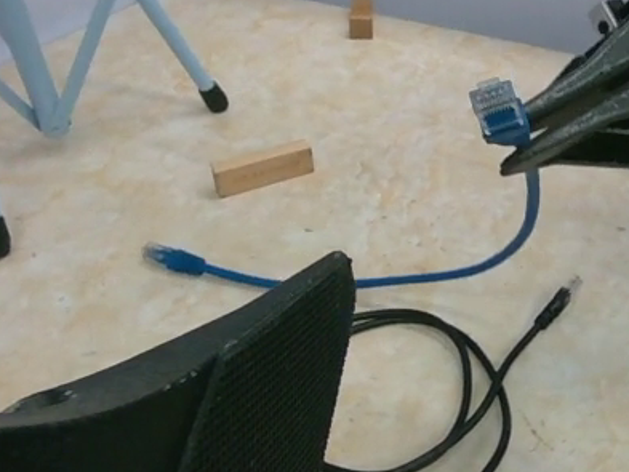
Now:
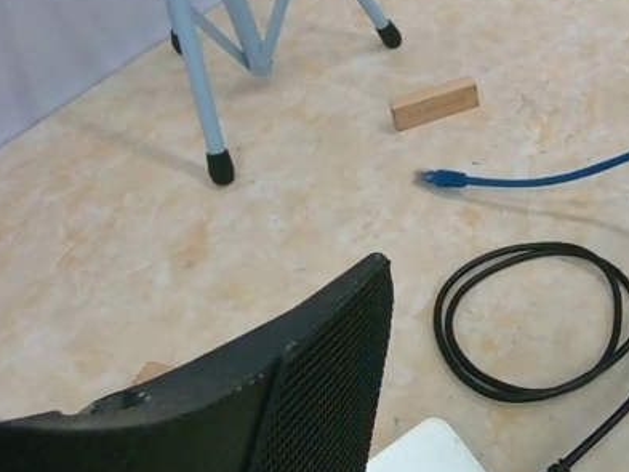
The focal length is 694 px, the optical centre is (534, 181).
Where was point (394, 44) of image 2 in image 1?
[219, 107]
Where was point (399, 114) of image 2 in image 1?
[222, 178]
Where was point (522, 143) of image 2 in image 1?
[361, 208]
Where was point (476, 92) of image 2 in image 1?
[311, 156]
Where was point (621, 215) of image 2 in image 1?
[468, 279]
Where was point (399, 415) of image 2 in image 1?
out of view
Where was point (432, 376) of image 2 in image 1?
hidden
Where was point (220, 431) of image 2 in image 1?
on the gripper
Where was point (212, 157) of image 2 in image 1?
out of view
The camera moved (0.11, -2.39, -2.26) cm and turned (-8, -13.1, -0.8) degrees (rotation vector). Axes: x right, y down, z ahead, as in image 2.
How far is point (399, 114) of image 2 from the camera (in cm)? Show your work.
In image 1: (222, 178)
Lens distortion: small
Corrected for the turn = (222, 178) rotated by (8, 13.1, 0.8) degrees = (396, 81)
Shift in y = 81 − 114 = -33 px
Pixels from centre = 81 − 181 = -100 px
Depth = (focal length × move down − pixels from centre × move ahead) ÷ shift = (694 × (-2.39) − (-100) × (-2.26)) ÷ (-33) = (-1658.66 − 226) ÷ (-33) = -1884.66 ÷ (-33) = 57.1 cm
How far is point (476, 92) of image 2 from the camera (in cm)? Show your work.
In image 1: (311, 156)
Lens distortion: small
Corrected for the turn = (311, 156) rotated by (8, 13.1, 0.8) degrees = (476, 59)
Shift in y = 59 − 92 = -33 px
Pixels from centre = 59 − 181 = -122 px
Depth = (focal length × move down − pixels from centre × move ahead) ÷ shift = (694 × (-2.39) − (-122) × (-2.26)) ÷ (-33) = (-1658.66 − 275.72) ÷ (-33) = -1934.38 ÷ (-33) = 58.6 cm
